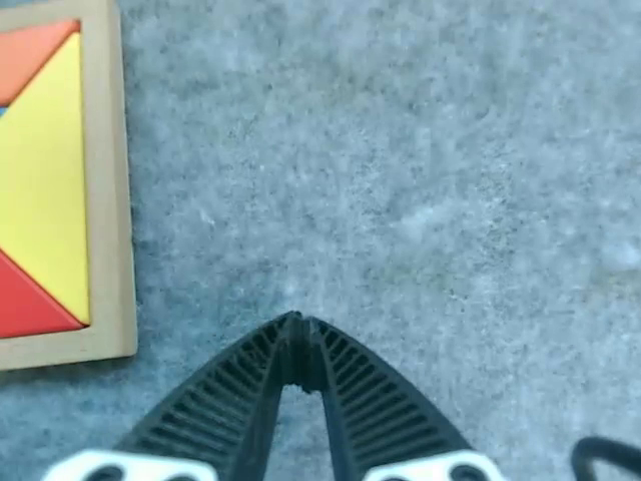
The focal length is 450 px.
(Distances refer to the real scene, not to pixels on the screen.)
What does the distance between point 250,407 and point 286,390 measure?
0.147 ft

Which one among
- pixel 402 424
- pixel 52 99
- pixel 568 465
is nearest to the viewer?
pixel 402 424

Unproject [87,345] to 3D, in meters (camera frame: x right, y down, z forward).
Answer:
(-0.072, 0.031, 0.133)

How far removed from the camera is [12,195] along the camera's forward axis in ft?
0.462

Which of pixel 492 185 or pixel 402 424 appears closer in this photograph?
pixel 402 424

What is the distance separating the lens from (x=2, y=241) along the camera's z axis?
0.139 m

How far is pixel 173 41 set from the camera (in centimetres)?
15.5

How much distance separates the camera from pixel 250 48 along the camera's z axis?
0.152m

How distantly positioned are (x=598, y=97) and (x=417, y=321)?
88 mm

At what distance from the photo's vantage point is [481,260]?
0.444 ft

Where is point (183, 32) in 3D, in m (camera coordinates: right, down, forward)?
(-0.051, -0.071, 0.155)

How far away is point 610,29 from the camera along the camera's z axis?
14.1cm

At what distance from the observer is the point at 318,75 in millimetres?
148

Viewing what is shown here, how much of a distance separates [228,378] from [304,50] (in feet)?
0.352

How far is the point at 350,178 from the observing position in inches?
5.61

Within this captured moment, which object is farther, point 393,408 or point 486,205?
point 486,205

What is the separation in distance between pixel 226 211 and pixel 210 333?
3.8cm

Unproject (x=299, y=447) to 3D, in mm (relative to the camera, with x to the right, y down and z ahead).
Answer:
(-9, 60, 131)

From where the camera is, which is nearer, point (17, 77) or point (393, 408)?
point (393, 408)

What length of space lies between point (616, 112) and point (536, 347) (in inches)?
2.96

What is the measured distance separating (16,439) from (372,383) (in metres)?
0.118

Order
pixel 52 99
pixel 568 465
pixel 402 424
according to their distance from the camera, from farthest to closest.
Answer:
1. pixel 52 99
2. pixel 568 465
3. pixel 402 424

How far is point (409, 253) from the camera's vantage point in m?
0.137
